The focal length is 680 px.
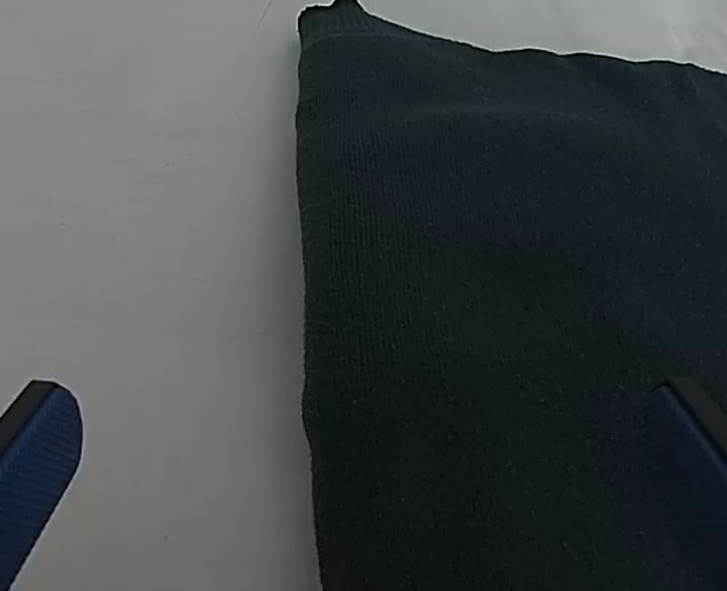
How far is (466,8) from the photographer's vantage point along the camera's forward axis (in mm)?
388

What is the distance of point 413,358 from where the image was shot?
0.666 feet

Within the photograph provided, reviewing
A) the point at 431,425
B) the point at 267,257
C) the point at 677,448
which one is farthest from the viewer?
the point at 267,257

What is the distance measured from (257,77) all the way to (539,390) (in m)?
0.229

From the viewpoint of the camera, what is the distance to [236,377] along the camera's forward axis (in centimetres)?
24.4

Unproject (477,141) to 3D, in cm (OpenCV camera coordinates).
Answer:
(4.4, -5.9, 25.4)

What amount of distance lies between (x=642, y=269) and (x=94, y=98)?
278mm

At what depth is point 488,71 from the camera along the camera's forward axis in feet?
0.982

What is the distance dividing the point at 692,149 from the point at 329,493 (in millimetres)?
202

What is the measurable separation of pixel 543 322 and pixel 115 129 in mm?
226

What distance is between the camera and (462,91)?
28.8 centimetres

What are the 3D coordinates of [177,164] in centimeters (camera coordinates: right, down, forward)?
(-8.6, -5.9, 30.2)

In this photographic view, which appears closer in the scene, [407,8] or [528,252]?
[528,252]

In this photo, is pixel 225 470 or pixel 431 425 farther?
pixel 225 470

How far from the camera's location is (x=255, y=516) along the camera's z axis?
21.5 centimetres

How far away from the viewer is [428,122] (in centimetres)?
26.6

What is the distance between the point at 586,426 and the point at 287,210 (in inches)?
6.21

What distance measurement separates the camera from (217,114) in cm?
32.3

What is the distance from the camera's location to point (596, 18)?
39.1 centimetres

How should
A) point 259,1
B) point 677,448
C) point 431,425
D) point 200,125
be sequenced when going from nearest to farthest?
point 677,448 → point 431,425 → point 200,125 → point 259,1

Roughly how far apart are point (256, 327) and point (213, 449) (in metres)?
0.052

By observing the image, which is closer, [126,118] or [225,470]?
[225,470]

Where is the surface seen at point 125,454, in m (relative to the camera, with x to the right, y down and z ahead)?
(-0.082, 0.057, 0.224)
